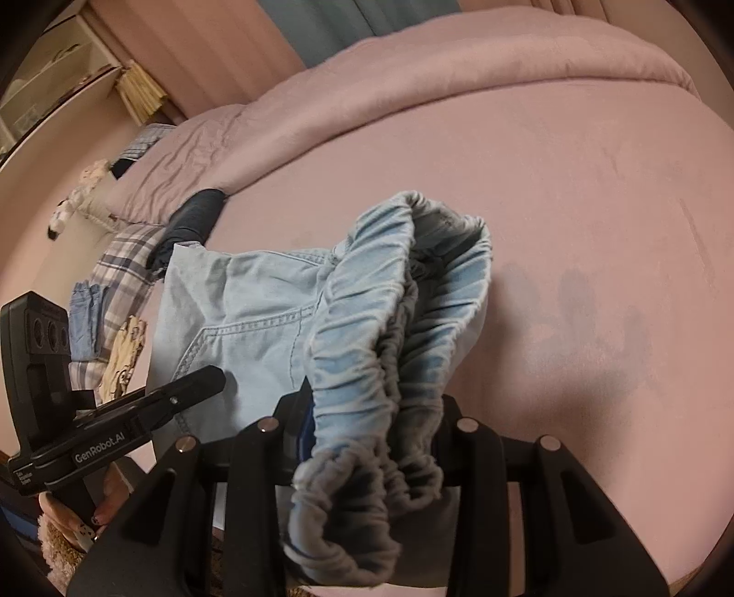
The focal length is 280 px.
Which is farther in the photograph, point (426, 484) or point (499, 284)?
point (499, 284)

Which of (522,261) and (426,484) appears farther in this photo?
(522,261)

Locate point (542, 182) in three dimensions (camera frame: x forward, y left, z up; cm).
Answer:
(20.8, -16.3, 11.1)

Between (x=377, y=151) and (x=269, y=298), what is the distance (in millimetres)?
309

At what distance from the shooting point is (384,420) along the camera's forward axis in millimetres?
68

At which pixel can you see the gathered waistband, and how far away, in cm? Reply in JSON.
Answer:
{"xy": [362, 331], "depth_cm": 7.3}

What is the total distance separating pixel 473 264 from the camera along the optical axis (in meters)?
0.101

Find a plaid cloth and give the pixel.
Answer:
[123, 261]

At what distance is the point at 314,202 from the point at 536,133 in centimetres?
31.2

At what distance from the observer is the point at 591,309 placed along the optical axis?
0.140 metres

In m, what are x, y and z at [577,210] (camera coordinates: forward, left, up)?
(0.177, -0.175, 0.076)

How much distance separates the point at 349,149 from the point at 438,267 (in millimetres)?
405

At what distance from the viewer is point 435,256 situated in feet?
0.361

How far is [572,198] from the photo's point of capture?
0.606 ft

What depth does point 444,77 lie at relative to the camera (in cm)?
36.8

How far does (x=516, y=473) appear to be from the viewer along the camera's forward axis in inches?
2.46

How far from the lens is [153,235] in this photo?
0.669 m

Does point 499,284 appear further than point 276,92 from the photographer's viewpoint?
No

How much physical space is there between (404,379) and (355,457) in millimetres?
32
